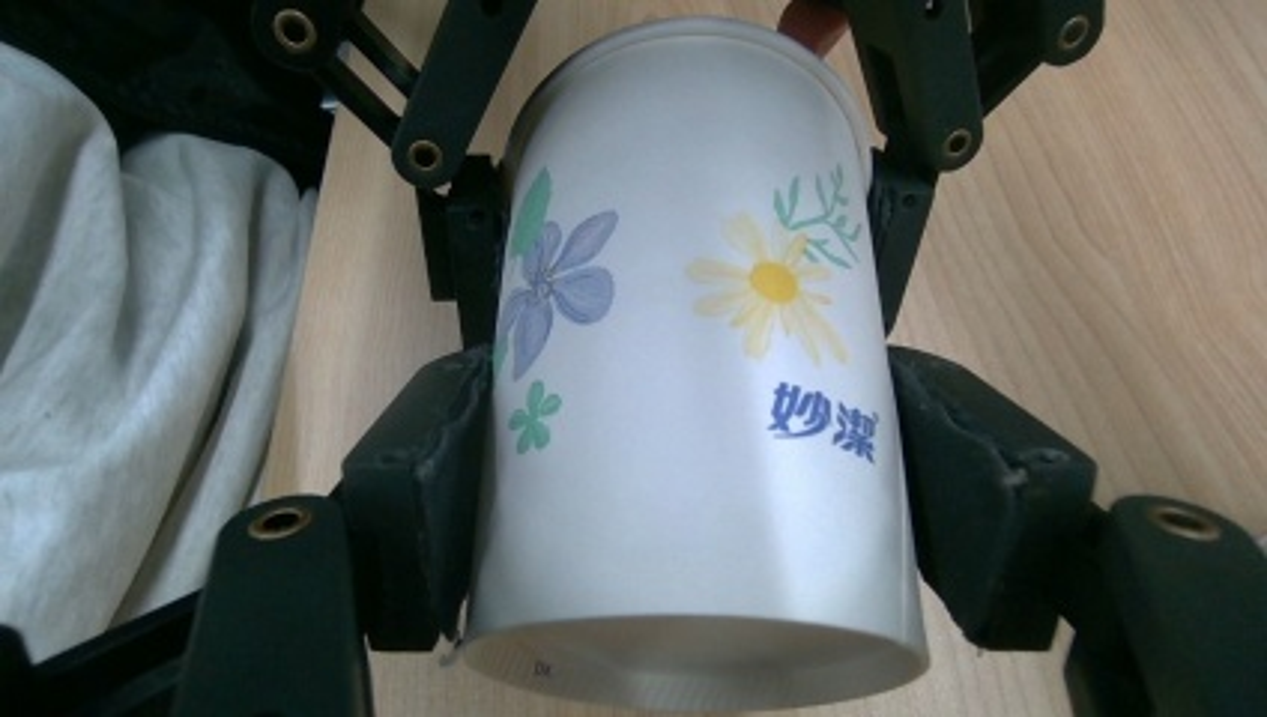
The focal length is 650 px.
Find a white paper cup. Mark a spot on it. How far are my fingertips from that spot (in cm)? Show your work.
Where the fingertips would meet: at (683, 407), depth ≈ 11.2 cm
White paper cup: at (697, 560), depth ≈ 6.1 cm
Forward = object depth − fingertip depth = 6.1 − 11.2 = -5.1 cm
Right of the fingertips ≈ -0.3 cm
Down from the fingertips ≈ 1.1 cm
Straight-line distance = √(forward² + right² + down²) = √((-5.1)² + (-0.3)² + 1.1²) = 5.2 cm
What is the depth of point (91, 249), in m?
0.180
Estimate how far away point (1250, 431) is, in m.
0.172
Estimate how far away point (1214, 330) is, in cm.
18.6
